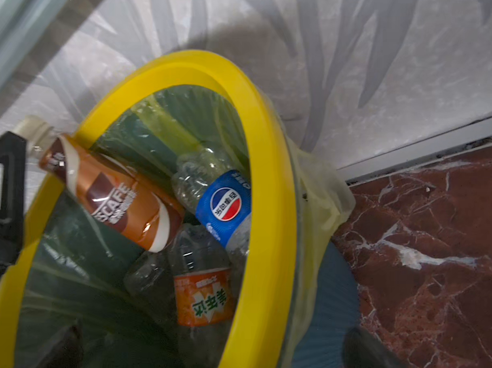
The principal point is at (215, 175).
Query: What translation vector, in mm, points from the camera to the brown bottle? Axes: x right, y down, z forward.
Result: (-73, 9, 220)
